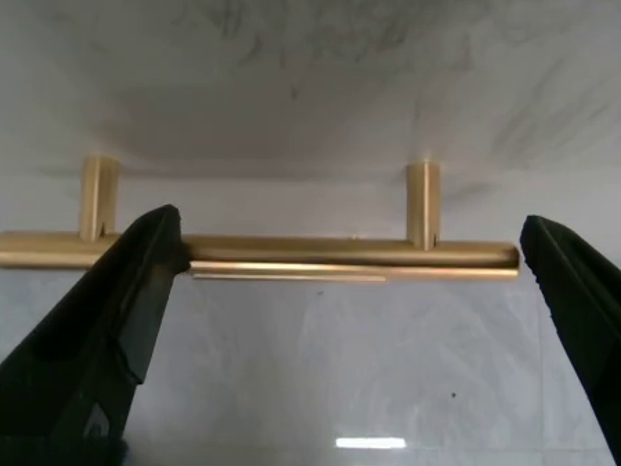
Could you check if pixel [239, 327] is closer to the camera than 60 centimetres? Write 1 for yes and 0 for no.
1
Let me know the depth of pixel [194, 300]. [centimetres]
47.7 centimetres
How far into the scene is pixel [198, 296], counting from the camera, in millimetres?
477 millimetres
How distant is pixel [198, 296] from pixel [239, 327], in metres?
0.055 metres
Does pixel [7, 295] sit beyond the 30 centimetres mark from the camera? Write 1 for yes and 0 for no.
1
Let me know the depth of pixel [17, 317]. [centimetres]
49.2 centimetres
